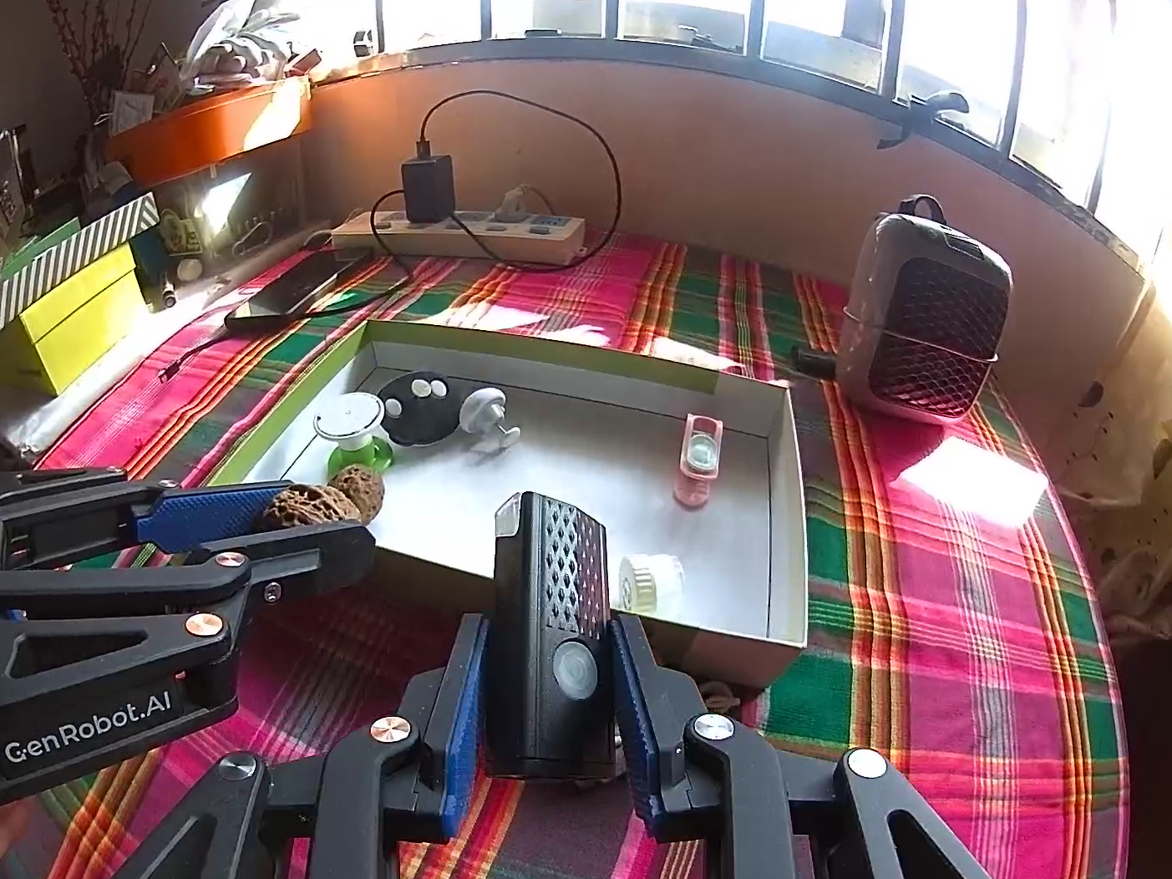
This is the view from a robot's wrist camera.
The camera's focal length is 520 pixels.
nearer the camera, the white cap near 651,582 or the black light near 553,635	black light
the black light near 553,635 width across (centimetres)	2.6
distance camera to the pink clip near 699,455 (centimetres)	22.0
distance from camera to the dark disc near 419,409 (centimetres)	24.5
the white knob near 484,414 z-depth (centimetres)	24.5
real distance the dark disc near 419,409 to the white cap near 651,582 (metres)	0.142
